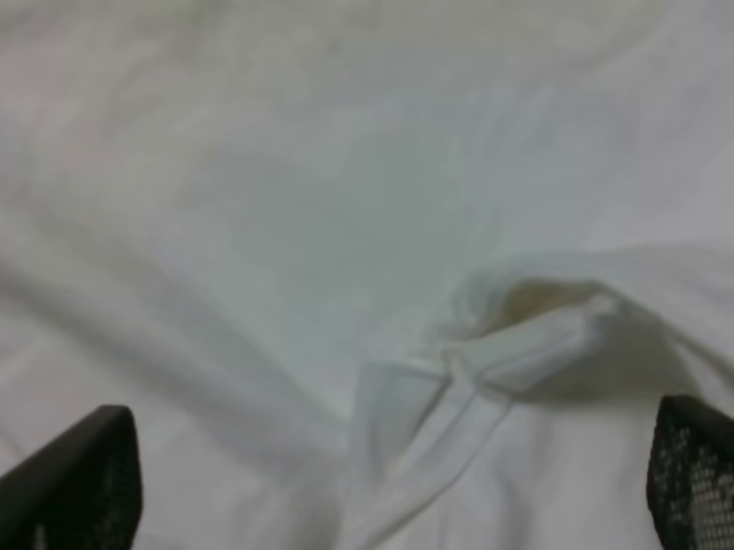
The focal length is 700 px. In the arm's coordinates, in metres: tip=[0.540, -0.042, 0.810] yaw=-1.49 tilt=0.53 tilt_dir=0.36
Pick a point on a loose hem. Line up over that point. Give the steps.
Loose hem: pixel (505, 343)
Where the gripper would land: (409, 416)
Gap right in the image ~ 0.026 m
Gap up in the image ~ 0.020 m
Image right, in the arm's axes = (cos(yaw), sin(yaw)) = (cos(-1.49), sin(-1.49)) = (0.081, -0.997)
Image up, in the arm's axes = (-sin(yaw), cos(yaw)) = (0.997, 0.081)
Move = gap right * image right + gap up * image up = 0.026 * (0.081, -0.997) + 0.020 * (0.997, 0.081) = (0.022, -0.024) m
Goal = tip + move = (0.540, -0.042) + (0.022, -0.024) = (0.562, -0.066) m
Distance to move = sqrt(0.022**2 + (-0.024)**2) = 0.033 m
Lined up before moving (within 0.02 m)? 0.033 >= 0.02, so no
